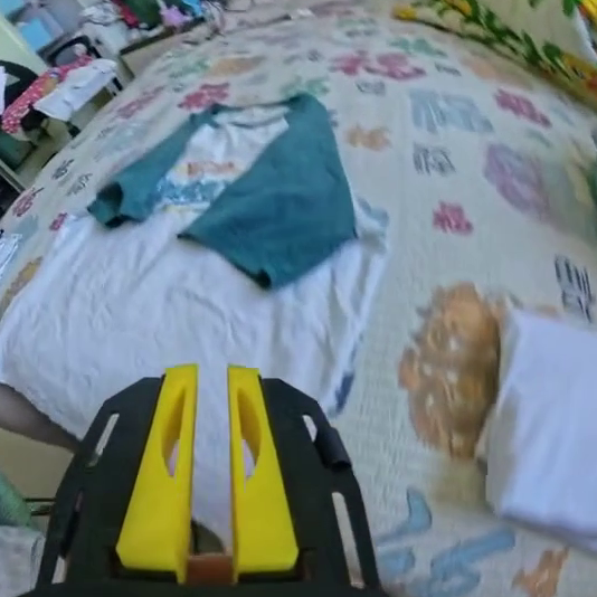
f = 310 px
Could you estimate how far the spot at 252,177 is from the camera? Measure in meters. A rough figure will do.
I'd say 0.48 m.
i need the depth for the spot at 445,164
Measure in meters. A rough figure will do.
About 0.45 m.
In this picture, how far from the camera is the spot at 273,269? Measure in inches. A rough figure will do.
I'd estimate 15 in.
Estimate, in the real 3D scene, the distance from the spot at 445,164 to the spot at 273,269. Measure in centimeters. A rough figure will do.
approx 31 cm
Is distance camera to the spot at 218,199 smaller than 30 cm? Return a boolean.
False
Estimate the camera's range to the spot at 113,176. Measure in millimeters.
612 mm or so.
